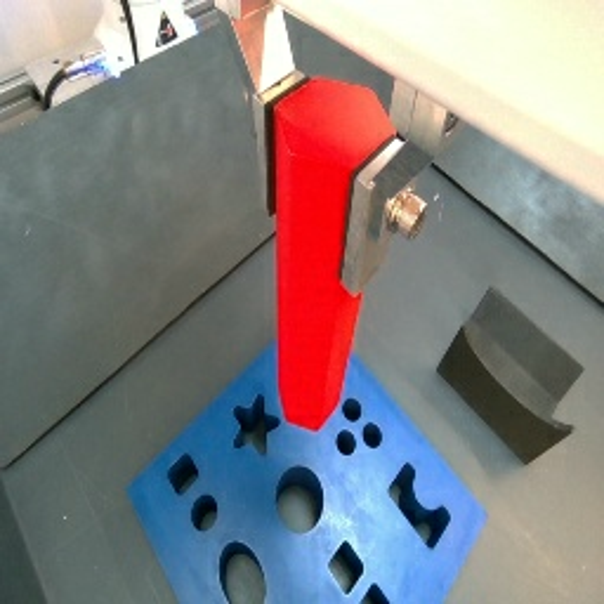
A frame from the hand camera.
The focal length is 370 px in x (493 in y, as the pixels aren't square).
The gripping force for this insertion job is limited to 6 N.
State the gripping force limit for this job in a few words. 6 N
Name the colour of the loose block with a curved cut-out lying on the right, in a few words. Dark grey or black
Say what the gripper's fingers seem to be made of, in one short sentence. The fingers seem to be made of metal.
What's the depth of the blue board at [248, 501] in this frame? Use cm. 32.0
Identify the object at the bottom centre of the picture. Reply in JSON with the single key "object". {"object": "board with shaped holes"}
